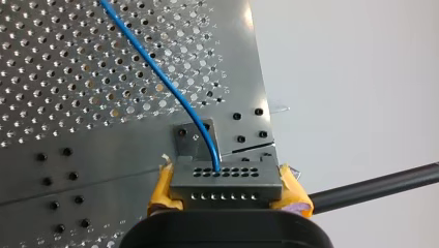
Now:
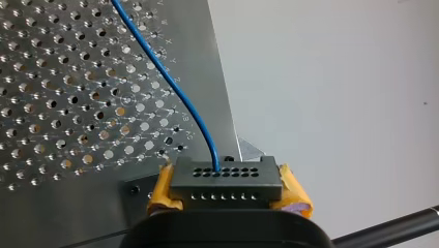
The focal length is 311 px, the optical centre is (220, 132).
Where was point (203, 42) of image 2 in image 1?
[239, 11]
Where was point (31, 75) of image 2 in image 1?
[103, 38]
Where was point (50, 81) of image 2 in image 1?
[117, 43]
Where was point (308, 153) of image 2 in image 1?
[326, 109]
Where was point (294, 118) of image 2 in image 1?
[315, 78]
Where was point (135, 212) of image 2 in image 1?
[182, 150]
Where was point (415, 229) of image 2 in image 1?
[419, 179]
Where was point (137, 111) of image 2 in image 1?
[185, 68]
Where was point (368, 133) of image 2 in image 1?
[380, 94]
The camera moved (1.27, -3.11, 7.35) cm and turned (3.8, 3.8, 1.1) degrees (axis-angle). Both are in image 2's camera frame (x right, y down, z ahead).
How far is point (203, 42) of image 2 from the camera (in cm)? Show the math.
In image 1: (239, 11)
Lens distortion: small
Corrected for the turn = (239, 11) rotated by (-3.8, -3.8, -1.1) degrees = (216, 34)
Parallax in x = 216 - 203 = 13 px
Pixels from centre = 216 - 220 = -4 px
Depth = (focal length * move right - pixels from centre * move ahead) / parallax = (311 * 1.27 - (-4) * 7.35) / 13 = (394.97 - (-29.4)) / 13 = 424.37 / 13 = 32.6 cm
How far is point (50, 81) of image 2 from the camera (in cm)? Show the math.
In image 1: (117, 43)
Lens distortion: small
Corrected for the turn = (117, 43) rotated by (-3.8, -3.8, -1.1) degrees = (94, 65)
Parallax in x = 94 - 50 = 44 px
Pixels from centre = 94 - 220 = -126 px
Depth = (focal length * move right - pixels from centre * move ahead) / parallax = (311 * 1.27 - (-126) * 7.35) / 44 = (394.97 - (-926.1)) / 44 = 1321.07 / 44 = 30.0 cm
